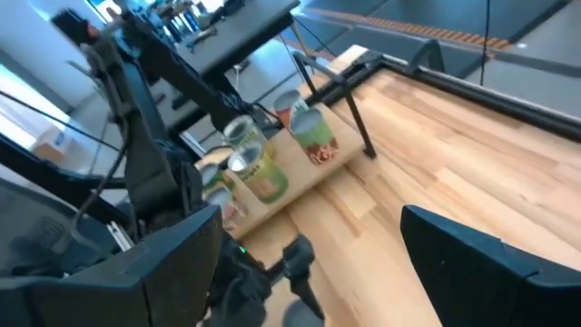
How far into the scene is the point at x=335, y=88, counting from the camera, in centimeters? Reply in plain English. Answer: Roughly 75 cm.
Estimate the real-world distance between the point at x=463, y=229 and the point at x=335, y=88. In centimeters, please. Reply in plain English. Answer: Roughly 70 cm.
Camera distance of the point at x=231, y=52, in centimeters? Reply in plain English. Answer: It's roughly 95 cm from the lens.
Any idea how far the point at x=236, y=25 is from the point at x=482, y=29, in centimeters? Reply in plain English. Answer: 173 cm or so.
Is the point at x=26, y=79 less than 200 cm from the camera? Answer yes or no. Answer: no
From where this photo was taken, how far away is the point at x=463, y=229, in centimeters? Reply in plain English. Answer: Its depth is about 8 cm.
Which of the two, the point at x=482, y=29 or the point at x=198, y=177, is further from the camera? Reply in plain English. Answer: The point at x=482, y=29, it's more distant.
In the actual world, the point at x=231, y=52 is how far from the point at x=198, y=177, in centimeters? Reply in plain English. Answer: Around 72 cm.
